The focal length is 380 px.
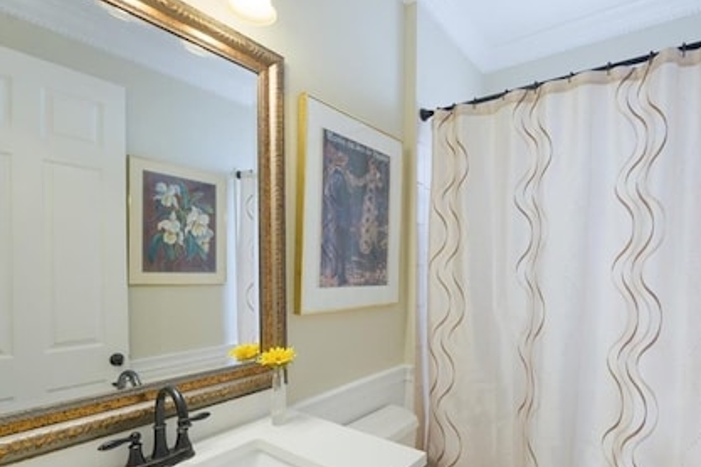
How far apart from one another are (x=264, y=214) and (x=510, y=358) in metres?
1.04

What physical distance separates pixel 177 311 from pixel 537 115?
4.48 ft

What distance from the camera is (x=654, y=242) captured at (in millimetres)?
1088

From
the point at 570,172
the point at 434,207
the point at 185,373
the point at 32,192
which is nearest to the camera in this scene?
the point at 32,192

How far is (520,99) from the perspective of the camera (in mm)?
1449

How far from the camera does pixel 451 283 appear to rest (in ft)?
5.05

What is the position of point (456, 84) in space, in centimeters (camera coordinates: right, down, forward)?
(57, -76, 199)

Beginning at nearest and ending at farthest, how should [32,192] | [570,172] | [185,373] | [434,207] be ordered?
[32,192], [185,373], [570,172], [434,207]

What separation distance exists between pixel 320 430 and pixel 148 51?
100cm

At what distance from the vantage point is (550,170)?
4.39 feet

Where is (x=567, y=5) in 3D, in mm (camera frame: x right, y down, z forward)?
(1030, -1050, 1757)

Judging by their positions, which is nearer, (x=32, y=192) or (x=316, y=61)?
(x=32, y=192)

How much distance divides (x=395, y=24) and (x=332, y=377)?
4.74 ft

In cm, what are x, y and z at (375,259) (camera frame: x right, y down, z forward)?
(12, 11, 148)

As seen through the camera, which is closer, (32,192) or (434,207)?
(32,192)

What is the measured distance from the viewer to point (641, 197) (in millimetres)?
1129

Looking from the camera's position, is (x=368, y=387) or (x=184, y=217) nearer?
(x=184, y=217)

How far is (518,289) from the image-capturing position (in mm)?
1374

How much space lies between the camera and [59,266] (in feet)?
2.77

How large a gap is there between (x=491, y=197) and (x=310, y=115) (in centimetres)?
75

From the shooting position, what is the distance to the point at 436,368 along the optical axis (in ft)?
5.04

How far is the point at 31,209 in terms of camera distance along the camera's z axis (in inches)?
32.2

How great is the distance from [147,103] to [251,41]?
0.34 metres
